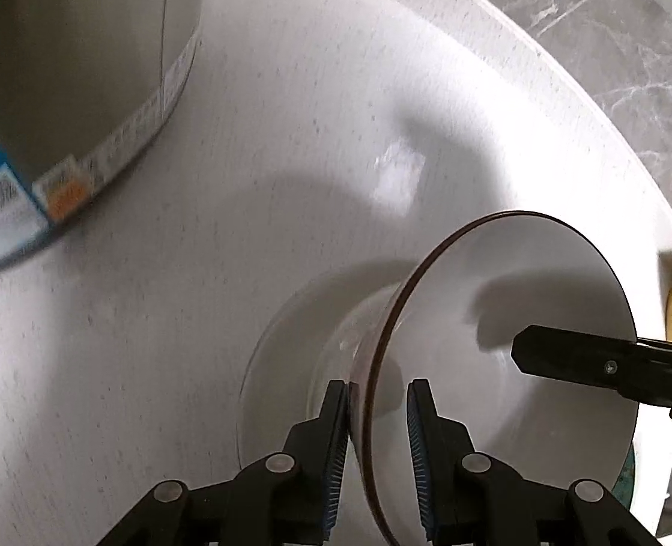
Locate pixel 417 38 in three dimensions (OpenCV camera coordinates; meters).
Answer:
(0.070, -0.228, 0.301)

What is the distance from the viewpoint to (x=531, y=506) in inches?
2.26

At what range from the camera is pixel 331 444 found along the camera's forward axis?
87mm

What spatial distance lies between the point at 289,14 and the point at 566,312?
292 mm

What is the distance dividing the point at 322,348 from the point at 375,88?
0.197 meters

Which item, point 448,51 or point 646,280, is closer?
point 448,51

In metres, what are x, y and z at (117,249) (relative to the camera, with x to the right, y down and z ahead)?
(-0.113, -0.014, 0.167)

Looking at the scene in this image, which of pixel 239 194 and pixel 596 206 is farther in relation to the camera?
pixel 596 206

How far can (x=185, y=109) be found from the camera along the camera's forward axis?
0.199 metres

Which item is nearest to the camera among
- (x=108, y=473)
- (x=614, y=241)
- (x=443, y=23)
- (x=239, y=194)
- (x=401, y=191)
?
(x=108, y=473)

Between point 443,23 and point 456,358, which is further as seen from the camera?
point 443,23

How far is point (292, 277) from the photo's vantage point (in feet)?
0.657

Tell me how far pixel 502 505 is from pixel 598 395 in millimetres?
118

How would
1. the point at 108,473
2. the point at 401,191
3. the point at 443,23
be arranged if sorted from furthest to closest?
the point at 443,23, the point at 401,191, the point at 108,473

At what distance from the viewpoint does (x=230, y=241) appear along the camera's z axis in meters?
0.192

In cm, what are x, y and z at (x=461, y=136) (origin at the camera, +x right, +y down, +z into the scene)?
(10.2, -11.6, 28.3)

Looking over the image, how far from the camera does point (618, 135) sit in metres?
0.329

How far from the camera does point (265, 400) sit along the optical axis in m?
0.179

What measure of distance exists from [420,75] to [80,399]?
33.6 centimetres

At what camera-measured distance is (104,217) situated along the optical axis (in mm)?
168

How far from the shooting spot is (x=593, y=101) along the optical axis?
314mm

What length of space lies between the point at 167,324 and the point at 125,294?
1.07 inches

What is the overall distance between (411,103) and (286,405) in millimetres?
238
